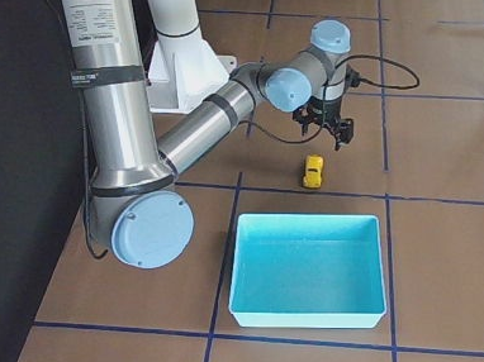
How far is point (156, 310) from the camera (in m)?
1.06
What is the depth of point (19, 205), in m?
1.10
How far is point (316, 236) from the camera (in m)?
1.15
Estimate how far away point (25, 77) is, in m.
1.07
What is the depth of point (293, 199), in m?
1.23
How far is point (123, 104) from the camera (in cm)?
62.5
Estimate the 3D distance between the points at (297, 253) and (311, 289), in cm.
9.7
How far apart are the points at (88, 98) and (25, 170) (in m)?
0.62
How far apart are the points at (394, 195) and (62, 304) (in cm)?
84.9
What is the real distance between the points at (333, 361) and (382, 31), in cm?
118.0
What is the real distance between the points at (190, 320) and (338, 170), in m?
0.56
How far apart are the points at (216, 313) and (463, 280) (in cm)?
57.8
